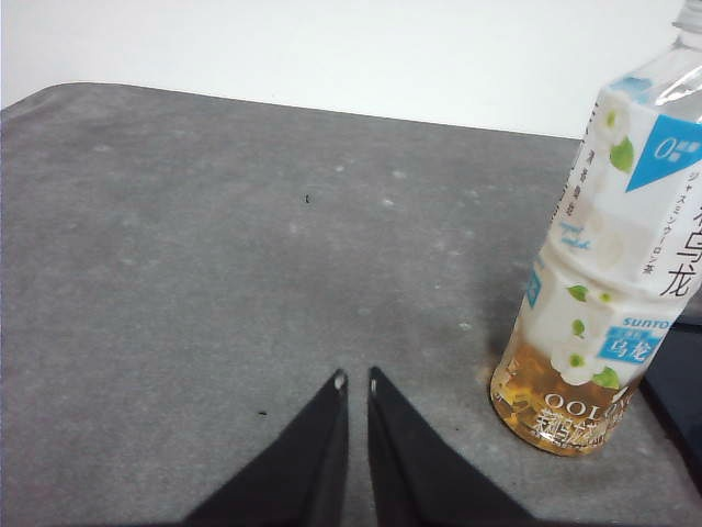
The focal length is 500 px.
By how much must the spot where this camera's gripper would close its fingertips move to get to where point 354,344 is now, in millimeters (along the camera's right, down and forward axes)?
(-4, 20, 186)

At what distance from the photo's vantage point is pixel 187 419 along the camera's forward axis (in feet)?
0.815

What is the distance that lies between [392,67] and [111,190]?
40.3cm

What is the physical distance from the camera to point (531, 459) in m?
0.253

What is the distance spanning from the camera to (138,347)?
0.285 m

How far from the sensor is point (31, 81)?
67.1 centimetres

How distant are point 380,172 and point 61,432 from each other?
38.5 cm

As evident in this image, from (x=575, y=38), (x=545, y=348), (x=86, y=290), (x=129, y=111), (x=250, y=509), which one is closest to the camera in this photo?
(x=250, y=509)

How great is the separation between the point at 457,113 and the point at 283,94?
245mm

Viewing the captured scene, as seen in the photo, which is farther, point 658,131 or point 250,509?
point 658,131

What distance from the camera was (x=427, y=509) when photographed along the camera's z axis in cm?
6.8

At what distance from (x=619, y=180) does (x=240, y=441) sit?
0.202 meters

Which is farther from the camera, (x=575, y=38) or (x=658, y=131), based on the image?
(x=575, y=38)

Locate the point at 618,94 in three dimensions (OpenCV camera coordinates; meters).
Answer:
(0.095, -0.062, 0.185)

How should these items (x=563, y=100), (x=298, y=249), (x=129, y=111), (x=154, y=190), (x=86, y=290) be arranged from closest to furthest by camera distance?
(x=86, y=290), (x=298, y=249), (x=154, y=190), (x=129, y=111), (x=563, y=100)

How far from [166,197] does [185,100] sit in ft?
0.928

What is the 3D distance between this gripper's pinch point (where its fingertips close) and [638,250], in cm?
13.6

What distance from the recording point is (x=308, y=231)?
0.416 m

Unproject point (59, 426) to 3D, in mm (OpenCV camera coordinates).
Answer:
(-142, 77, 237)

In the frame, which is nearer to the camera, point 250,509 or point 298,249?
point 250,509

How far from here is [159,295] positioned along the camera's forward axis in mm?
324

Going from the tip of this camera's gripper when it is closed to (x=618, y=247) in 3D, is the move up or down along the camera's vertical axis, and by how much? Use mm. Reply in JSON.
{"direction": "up", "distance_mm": 36}

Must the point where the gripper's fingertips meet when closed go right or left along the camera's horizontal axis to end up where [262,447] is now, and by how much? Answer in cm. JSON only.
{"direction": "left", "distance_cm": 4.7}

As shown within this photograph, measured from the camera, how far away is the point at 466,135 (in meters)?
0.678

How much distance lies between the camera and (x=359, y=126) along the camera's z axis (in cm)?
65.7

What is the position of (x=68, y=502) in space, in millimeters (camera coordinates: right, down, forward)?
(-121, 99, 207)

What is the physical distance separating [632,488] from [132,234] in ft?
1.180
